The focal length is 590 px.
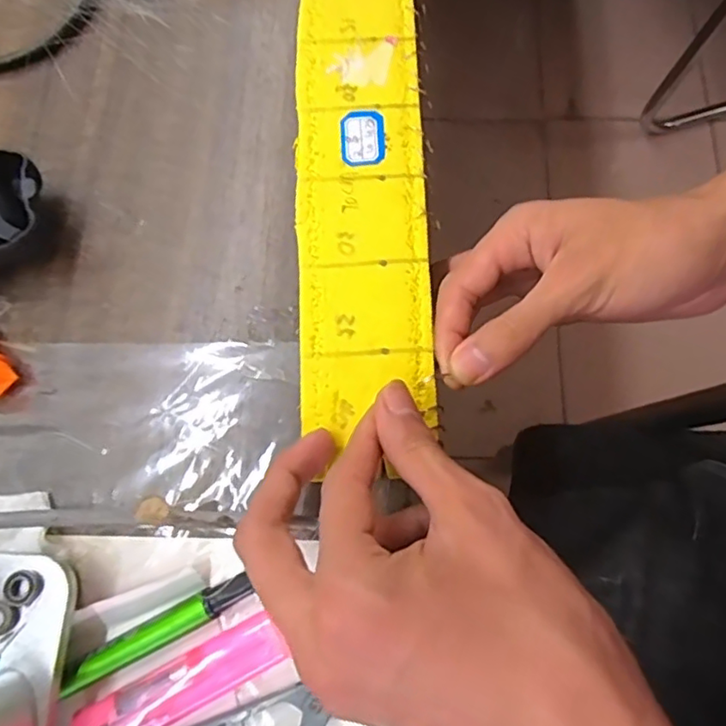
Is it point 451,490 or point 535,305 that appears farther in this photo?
point 535,305

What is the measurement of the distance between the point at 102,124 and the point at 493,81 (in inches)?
35.00

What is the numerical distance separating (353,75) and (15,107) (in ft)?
0.583

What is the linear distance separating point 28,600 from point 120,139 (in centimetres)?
21.2

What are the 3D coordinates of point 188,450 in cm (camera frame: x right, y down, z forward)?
(-7.3, 3.6, 26.0)

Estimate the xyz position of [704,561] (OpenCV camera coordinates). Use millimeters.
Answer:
(196, 113, 338)

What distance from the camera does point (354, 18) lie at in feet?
0.959

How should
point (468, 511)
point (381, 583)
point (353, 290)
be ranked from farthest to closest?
point (353, 290) > point (468, 511) > point (381, 583)

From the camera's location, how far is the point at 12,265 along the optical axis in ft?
0.941

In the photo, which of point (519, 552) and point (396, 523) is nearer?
point (519, 552)

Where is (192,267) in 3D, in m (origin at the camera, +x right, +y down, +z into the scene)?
(-0.080, -0.046, 0.283)

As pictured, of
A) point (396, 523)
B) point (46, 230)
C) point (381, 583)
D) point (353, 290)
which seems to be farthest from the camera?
point (46, 230)

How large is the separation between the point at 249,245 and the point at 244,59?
0.357 ft

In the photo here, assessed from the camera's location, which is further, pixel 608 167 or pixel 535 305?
pixel 608 167

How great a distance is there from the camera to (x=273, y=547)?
20.0cm

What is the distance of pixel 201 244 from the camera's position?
0.935 ft

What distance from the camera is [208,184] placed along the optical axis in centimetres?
29.2

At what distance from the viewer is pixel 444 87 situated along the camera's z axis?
998mm

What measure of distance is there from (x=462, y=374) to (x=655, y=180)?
0.943 metres

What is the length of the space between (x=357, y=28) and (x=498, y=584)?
26.7 centimetres

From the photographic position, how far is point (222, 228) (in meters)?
0.285

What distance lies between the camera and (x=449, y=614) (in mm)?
164

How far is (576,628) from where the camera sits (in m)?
0.166
